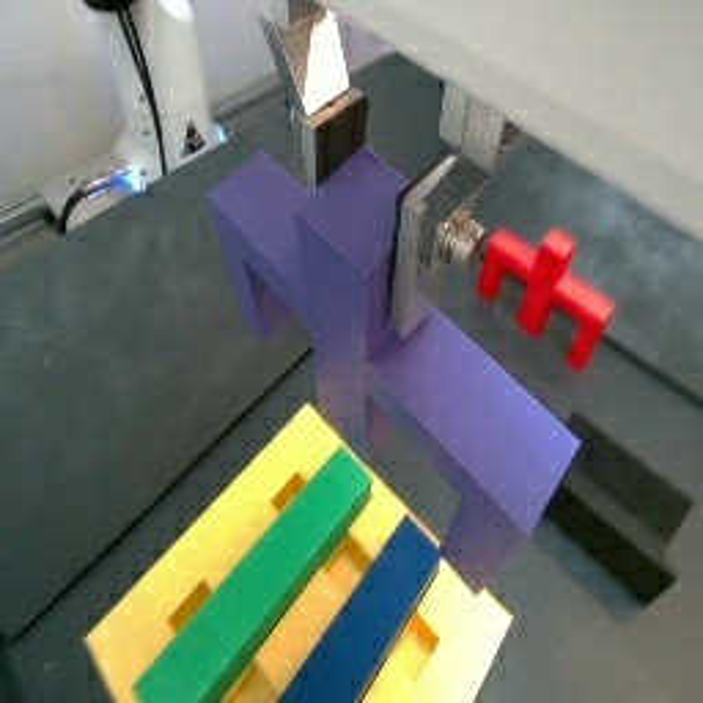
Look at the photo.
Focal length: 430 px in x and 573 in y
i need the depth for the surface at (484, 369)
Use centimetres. Approximately 14.6 centimetres.
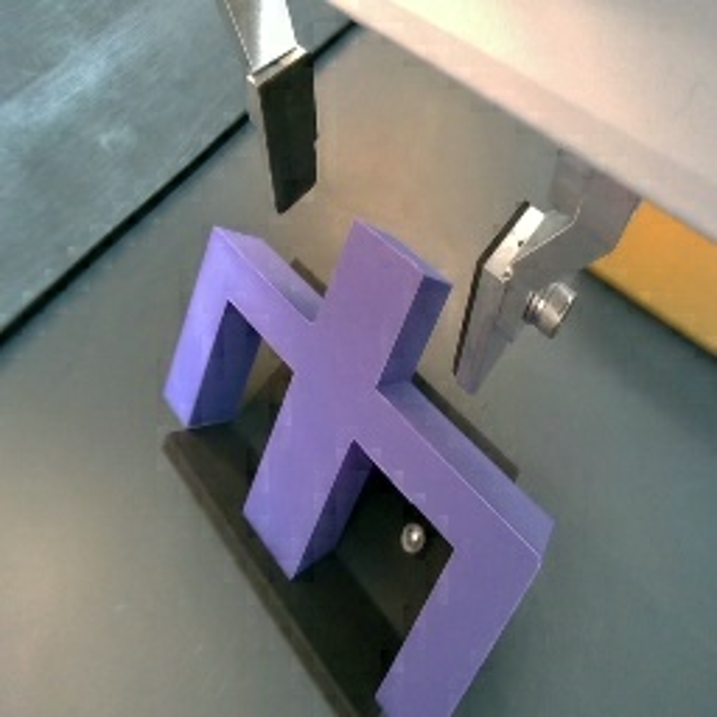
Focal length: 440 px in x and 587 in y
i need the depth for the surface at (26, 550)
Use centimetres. Approximately 21.7 centimetres.
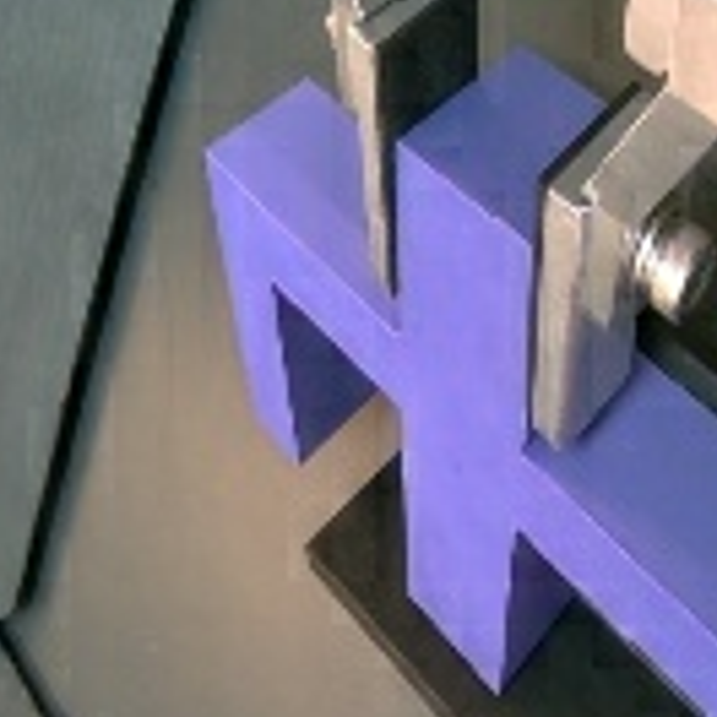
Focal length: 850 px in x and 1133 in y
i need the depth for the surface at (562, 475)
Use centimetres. Approximately 14.2 centimetres.
